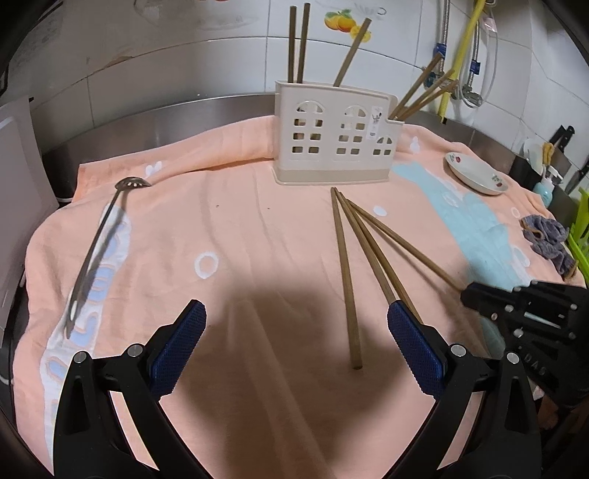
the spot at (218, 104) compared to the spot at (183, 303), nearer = The spot at (183, 303)
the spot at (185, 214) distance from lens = 25 cm
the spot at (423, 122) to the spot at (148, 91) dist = 58 cm
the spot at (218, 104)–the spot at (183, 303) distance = 30 cm
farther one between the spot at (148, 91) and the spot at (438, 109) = The spot at (438, 109)
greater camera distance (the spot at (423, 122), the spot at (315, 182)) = The spot at (423, 122)
